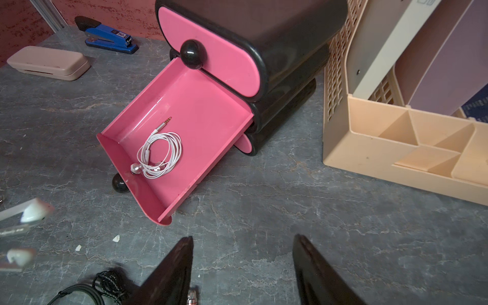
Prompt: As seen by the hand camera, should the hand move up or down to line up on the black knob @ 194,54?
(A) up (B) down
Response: (A) up

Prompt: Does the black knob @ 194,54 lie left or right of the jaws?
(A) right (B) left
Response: (B) left

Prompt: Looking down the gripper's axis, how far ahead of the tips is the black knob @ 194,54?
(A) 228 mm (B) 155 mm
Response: (B) 155 mm

